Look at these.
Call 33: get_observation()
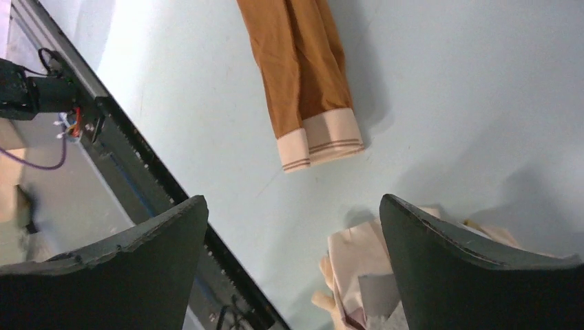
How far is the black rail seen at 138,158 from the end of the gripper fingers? ~16.8 inches
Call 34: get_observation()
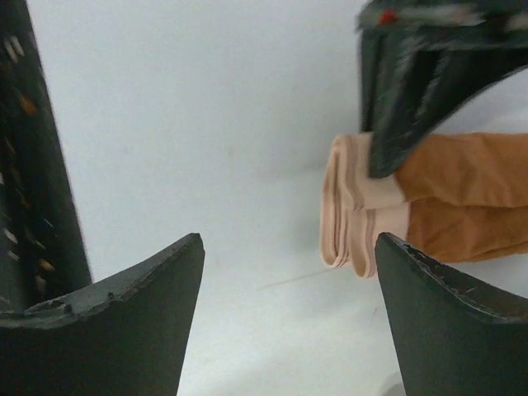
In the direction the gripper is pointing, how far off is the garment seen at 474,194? ~2.9 inches
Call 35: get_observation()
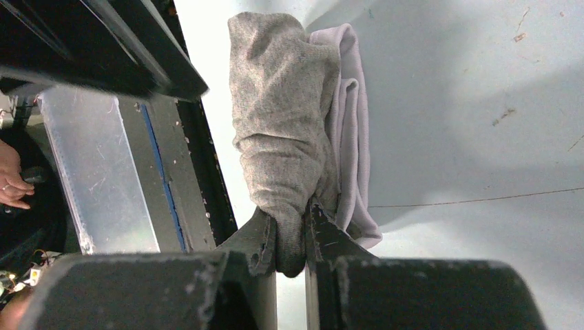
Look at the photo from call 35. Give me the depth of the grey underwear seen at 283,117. ~4.4 inches
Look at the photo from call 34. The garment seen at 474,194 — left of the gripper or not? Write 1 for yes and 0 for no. 0
